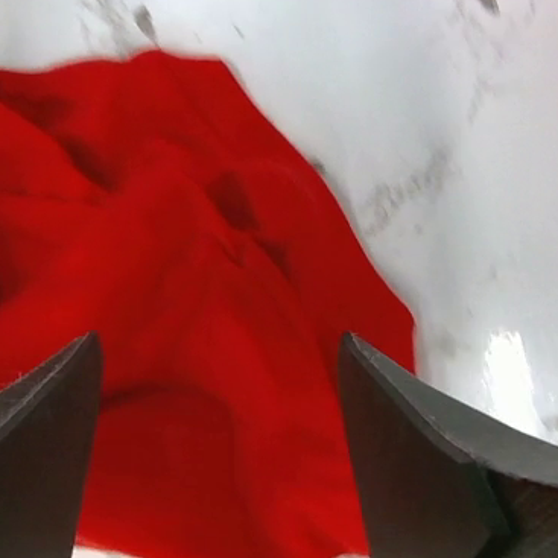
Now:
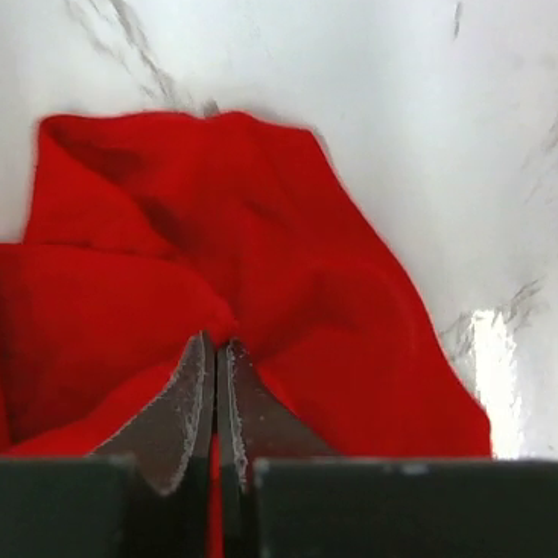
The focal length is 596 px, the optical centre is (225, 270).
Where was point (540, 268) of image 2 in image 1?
[451, 135]
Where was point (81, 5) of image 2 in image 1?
out of view
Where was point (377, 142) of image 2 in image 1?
[294, 29]
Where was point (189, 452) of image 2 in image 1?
on the gripper
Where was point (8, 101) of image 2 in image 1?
out of view
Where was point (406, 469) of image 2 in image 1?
on the gripper
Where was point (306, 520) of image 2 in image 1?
on the gripper
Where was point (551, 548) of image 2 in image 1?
on the gripper
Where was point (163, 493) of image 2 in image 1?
on the gripper
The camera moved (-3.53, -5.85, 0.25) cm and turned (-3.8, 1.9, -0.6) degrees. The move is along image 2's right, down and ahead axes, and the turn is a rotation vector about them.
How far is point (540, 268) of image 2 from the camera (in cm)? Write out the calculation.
Same point in image 1: (451, 135)
Lens distortion: small
Without the rotation = (451, 135) rotated by (3.8, -1.9, 0.6) degrees = (434, 97)
Parallax in y = 97 − 268 = -171 px
Pixels from centre = 97 − 270 = -173 px
Depth = (focal length × move down − pixels from centre × move ahead) ÷ parallax = (596 × (-5.85) − (-173) × 0.25) ÷ (-171) = (-3486.6 − (-43.25)) ÷ (-171) = -3443.35 ÷ (-171) = 20.1 cm
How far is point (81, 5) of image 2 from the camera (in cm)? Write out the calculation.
Same point in image 1: out of view, so can't triangulate
Depth by eye ≈ 24.6 cm
